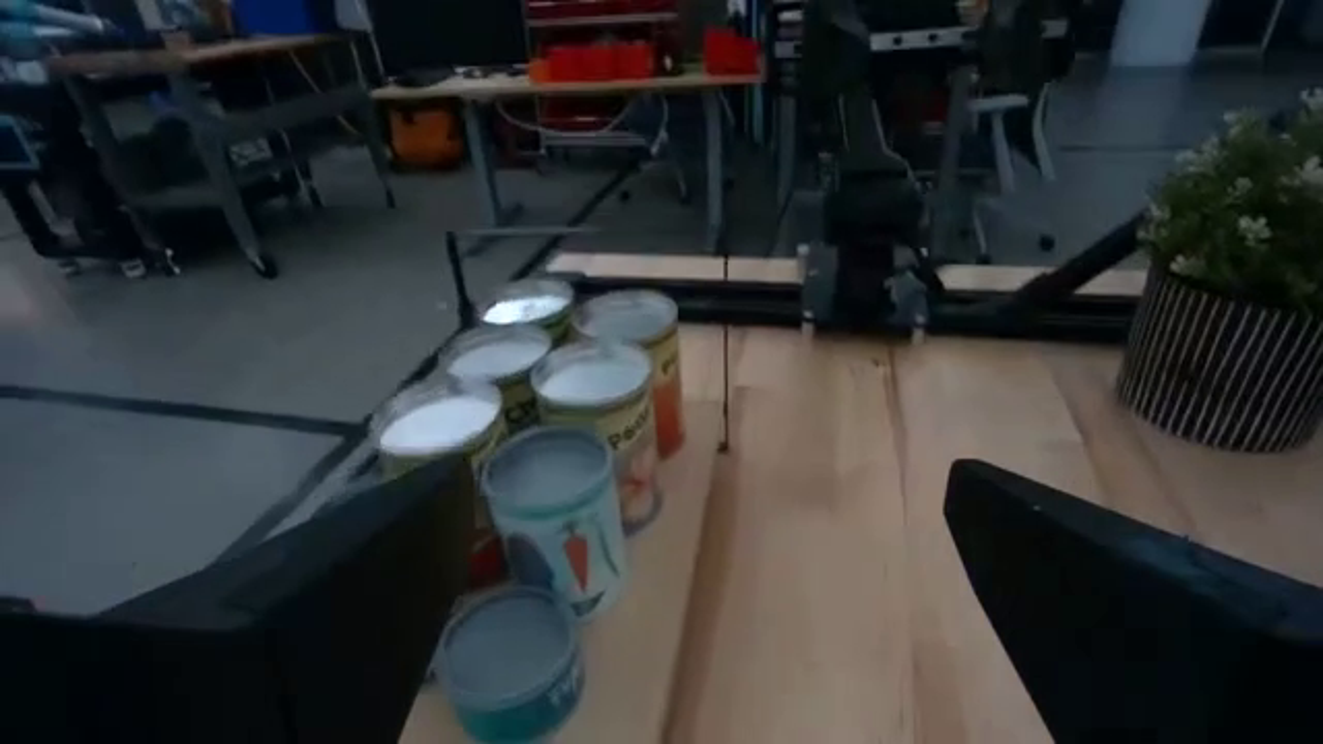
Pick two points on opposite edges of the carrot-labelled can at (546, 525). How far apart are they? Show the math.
Actual size ≈ 5.9 cm
Edge pixels: (499, 533), (620, 515)
Apparent size = sqrt((620 - 499)^2 + (533 - 515)^2) = 122 px
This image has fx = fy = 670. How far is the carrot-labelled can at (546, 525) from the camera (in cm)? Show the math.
Depth = focal length * actual size / apparent size = 670 * 5.9 / 122 = 32.4 cm
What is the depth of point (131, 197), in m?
3.396
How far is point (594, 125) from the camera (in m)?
3.802
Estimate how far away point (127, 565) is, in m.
1.623
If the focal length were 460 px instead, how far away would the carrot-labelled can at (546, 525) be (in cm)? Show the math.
Depth = focal length * actual size / apparent size = 460 * 5.9 / 122 = 22.2 cm
